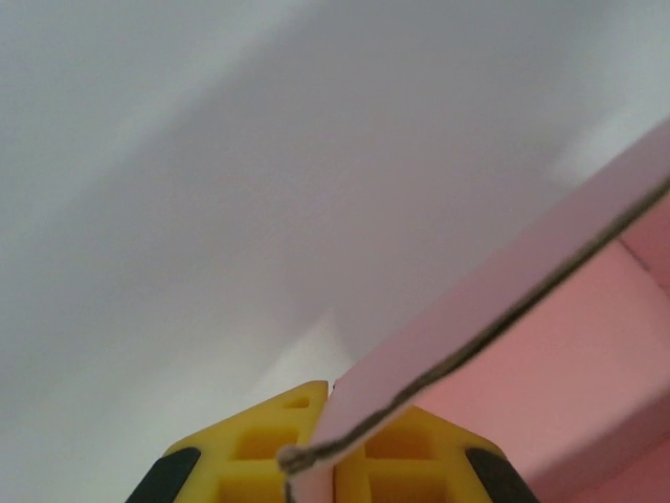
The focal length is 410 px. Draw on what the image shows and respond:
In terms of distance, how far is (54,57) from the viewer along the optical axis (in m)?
0.252

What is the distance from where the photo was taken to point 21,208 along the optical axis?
239 millimetres

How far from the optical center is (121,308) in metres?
0.226

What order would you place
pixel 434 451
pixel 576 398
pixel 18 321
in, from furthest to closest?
pixel 18 321 → pixel 576 398 → pixel 434 451

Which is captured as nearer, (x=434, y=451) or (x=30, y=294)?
(x=434, y=451)

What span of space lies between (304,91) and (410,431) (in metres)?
0.211

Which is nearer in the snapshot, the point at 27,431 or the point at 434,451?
the point at 434,451

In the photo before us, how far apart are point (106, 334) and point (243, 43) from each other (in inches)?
7.33

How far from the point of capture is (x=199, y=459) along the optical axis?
0.060 meters

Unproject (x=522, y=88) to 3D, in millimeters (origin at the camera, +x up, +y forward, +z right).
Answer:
(92, 230, 108)

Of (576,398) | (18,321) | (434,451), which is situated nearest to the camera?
(434,451)

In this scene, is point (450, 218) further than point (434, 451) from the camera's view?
Yes

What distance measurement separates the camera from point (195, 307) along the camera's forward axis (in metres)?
0.223

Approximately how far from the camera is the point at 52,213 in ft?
0.777

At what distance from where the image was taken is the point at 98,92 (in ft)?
0.810

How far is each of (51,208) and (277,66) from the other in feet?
0.513

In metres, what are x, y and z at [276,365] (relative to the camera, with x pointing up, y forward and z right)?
(-0.060, 0.216, -0.029)

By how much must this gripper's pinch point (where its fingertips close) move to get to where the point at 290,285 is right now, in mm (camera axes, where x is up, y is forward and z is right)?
(16, 129, -24)

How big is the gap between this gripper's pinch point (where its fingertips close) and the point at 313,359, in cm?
12.4

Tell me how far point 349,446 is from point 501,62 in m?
0.239

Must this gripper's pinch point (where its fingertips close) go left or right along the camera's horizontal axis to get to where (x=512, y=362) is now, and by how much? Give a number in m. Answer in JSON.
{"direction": "right", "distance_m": 0.089}

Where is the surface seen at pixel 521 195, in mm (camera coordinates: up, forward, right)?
(30, 221, 103)

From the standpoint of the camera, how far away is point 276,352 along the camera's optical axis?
0.217m

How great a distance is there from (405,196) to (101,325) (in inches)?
7.18

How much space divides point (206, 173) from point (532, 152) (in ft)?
0.598

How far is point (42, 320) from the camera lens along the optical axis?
22.8 cm

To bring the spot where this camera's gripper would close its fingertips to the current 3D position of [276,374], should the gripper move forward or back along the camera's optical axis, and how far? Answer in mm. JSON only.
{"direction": "forward", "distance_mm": 122}
